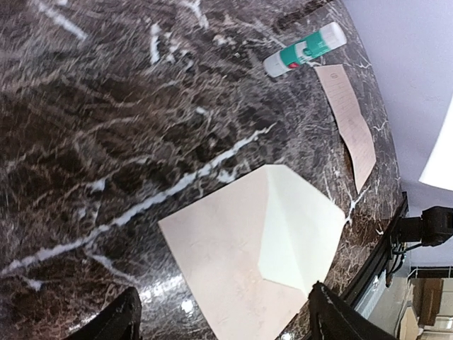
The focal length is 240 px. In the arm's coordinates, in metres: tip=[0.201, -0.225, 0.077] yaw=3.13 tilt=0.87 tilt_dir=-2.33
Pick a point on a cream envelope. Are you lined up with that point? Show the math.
Cream envelope: at (252, 246)
Going straight down, the gripper lands at: (159, 270)
Error right in the image ≈ 0.081 m
Error up in the image ≈ 0.010 m
Image right, in the arm's axes = (cos(yaw), sin(yaw)) = (cos(3.13), sin(3.13)) = (-1.000, 0.012)
Image up, in the arm's axes = (-sin(yaw), cos(yaw)) = (-0.012, -1.000)
Move = error right · image right + error up · image up = 0.081 · (-1.000, 0.012) + 0.010 · (-0.012, -1.000) = (-0.081, -0.009) m
Goal = tip + move = (0.201, -0.225) + (-0.081, -0.009) = (0.120, -0.234) m
Length of the move = √((-0.081)² + (-0.009)²) = 0.081 m
Lined up (within 0.02 m)? 0.081 ≥ 0.02, so no
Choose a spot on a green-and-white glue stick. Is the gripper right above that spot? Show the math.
Green-and-white glue stick: at (329, 38)
Going straight down, the gripper lands at: (159, 270)
Error right in the image ≈ 0.110 m
Error up in the image ≈ 0.183 m
Image right, in the arm's axes = (cos(yaw), sin(yaw)) = (cos(3.13), sin(3.13)) = (-1.000, 0.012)
Image up, in the arm's axes = (-sin(yaw), cos(yaw)) = (-0.012, -1.000)
Move = error right · image right + error up · image up = 0.110 · (-1.000, 0.012) + 0.183 · (-0.012, -1.000) = (-0.112, -0.182) m
Goal = tip + move = (0.201, -0.225) + (-0.112, -0.182) = (0.089, -0.407) m
Length of the move = √((-0.112)² + (-0.182)²) = 0.214 m
Lined up (within 0.02 m)? 0.214 ≥ 0.02, so no
